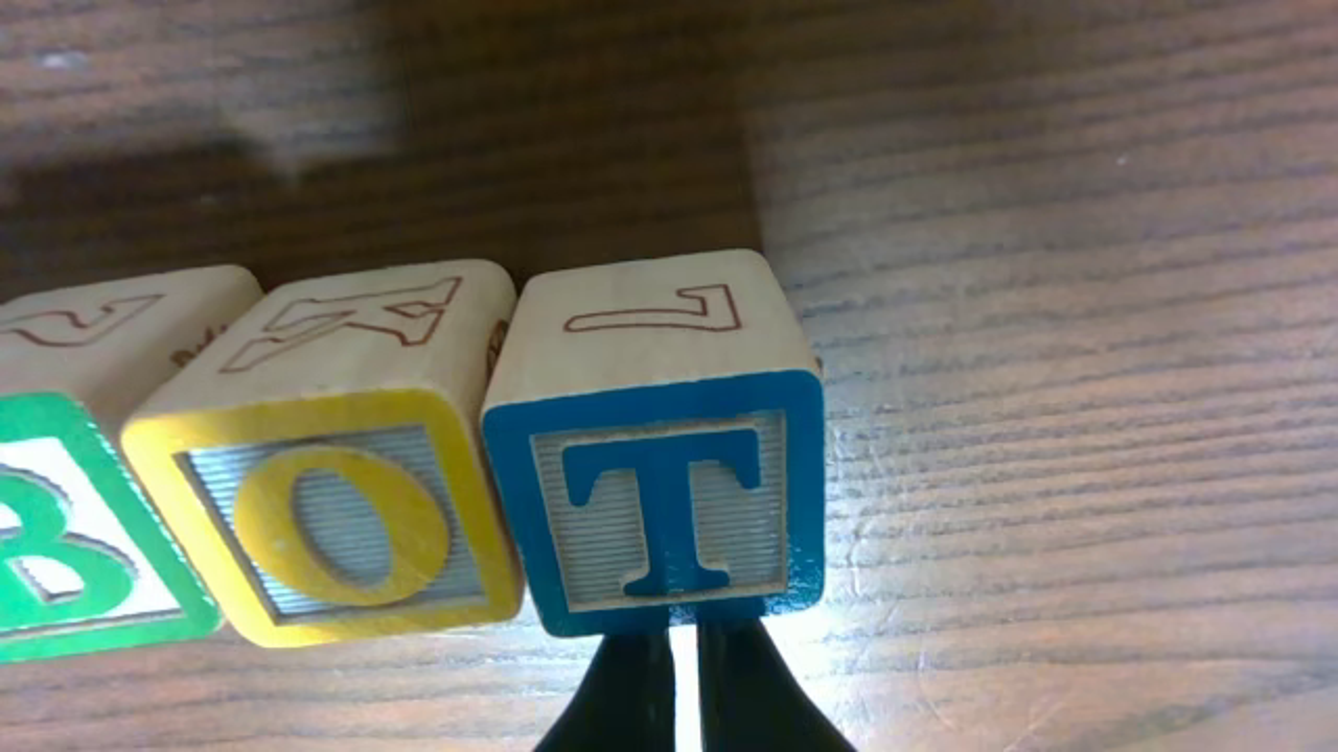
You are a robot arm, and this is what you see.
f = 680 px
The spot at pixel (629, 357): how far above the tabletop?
2.4cm
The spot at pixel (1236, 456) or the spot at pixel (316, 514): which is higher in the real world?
the spot at pixel (316, 514)
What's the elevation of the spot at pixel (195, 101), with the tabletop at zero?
0.0cm
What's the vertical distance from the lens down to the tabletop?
8.0cm
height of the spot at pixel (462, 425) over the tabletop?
3.0cm
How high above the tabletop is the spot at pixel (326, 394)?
3.0cm
